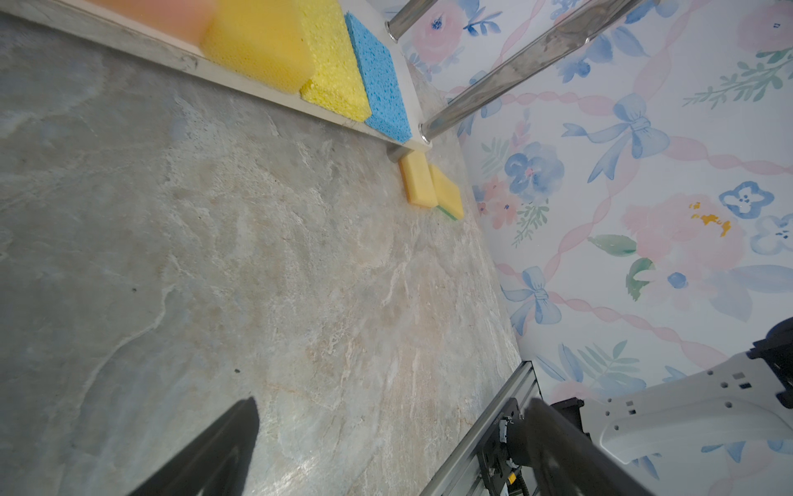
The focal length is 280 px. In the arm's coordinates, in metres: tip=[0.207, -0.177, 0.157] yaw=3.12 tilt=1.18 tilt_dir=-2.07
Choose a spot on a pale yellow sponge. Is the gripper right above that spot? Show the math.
Pale yellow sponge: at (254, 40)
Spot straight below the gripper: (213, 418)
Offset right in the image ~ -0.065 m (as if seen from straight overhead; perspective puts the point's pixel right of the landing spot)
Offset up in the image ~ 0.195 m
Image right, in the arm's axes = (cos(yaw), sin(yaw)) = (cos(3.12), sin(3.12)) = (-1.000, 0.022)
Image up, in the arm's axes = (-sin(yaw), cos(yaw)) = (-0.022, -1.000)
Move = offset right * image right + offset up * image up = -0.065 * (-1.000, 0.022) + 0.195 * (-0.022, -1.000) = (0.061, -0.196) m
Goal = tip + move = (0.207, -0.177) + (0.061, -0.196) = (0.268, -0.373) m
Length of the move = sqrt(0.061**2 + (-0.196)**2) = 0.205 m
Lined up (within 0.02 m)? 0.205 >= 0.02, so no
